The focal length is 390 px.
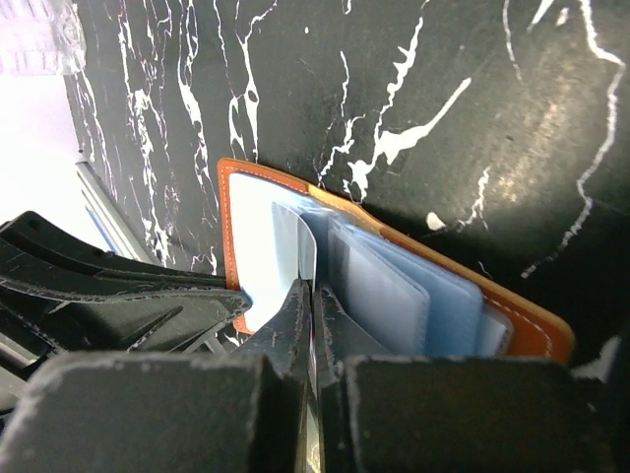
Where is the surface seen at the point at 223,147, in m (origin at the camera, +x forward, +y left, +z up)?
(0.196, 0.048, 0.047)

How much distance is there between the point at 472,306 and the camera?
102mm

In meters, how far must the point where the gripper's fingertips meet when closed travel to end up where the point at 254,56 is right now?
0.096

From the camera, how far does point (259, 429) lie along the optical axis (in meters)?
0.036

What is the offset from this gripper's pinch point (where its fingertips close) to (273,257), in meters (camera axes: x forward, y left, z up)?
(0.031, 0.020, 0.011)

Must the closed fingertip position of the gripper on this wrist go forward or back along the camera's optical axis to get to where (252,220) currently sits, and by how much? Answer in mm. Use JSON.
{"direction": "forward", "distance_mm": 33}

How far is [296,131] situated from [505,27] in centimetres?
8.2

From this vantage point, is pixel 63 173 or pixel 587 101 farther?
pixel 63 173

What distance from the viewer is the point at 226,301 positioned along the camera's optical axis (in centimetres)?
20.4

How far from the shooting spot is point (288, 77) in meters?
0.142

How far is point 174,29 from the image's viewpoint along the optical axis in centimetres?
19.7

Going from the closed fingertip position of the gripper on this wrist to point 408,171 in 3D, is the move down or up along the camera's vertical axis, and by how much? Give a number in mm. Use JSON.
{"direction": "up", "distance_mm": 40}

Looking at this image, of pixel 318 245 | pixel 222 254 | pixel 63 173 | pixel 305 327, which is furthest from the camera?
pixel 63 173

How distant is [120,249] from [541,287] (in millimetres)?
479

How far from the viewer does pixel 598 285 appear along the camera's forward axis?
0.278 feet

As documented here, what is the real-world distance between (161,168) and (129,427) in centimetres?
27.1

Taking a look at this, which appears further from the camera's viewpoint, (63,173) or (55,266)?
(63,173)

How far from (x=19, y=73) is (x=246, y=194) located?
0.945 feet

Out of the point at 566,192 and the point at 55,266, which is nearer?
the point at 566,192

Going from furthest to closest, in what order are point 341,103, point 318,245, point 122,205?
point 122,205, point 318,245, point 341,103

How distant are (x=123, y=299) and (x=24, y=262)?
0.146 feet

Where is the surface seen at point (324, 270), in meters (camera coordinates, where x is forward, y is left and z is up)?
(0.149, -0.002, -0.011)

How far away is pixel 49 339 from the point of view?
175mm

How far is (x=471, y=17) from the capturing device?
0.088 meters

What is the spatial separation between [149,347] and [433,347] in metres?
0.154

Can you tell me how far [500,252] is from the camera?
10.0cm

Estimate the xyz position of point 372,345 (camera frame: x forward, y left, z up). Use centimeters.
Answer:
(8.6, -1.2, -2.3)
